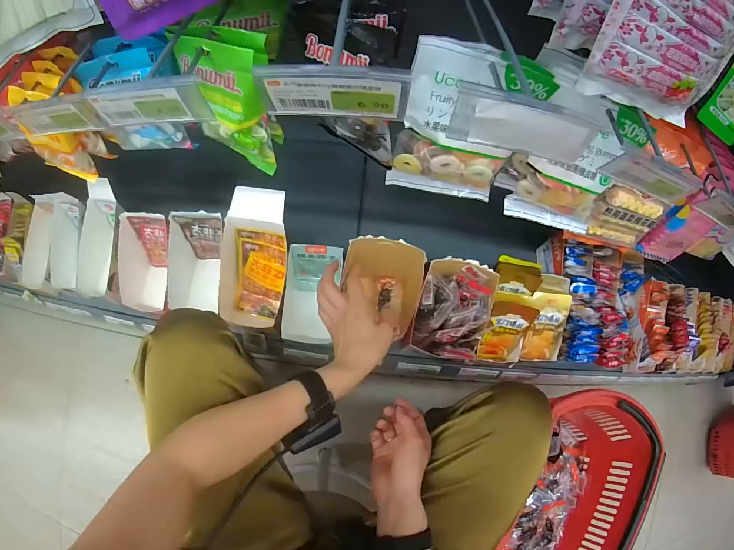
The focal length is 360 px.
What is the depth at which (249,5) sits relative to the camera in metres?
0.33

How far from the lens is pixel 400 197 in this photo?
0.69 metres

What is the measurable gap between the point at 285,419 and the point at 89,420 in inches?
28.14

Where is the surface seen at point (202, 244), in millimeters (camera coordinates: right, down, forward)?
(-286, -56, 587)

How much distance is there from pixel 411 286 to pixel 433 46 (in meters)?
0.45

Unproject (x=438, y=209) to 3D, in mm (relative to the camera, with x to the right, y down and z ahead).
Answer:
(145, -129, 707)

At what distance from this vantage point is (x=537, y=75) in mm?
259

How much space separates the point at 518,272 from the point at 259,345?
0.44m

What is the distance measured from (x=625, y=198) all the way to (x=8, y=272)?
3.617 feet

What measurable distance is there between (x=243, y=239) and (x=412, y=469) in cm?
42.6

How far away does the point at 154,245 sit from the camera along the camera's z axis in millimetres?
589

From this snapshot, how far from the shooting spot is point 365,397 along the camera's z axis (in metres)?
0.72

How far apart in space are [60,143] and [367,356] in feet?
1.43

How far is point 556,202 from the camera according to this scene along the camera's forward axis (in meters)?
0.38

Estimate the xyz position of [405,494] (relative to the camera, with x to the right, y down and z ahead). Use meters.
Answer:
(0.050, 0.234, 0.339)

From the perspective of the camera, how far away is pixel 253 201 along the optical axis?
0.51 m

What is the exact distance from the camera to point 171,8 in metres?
0.17

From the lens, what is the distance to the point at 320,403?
0.36 metres
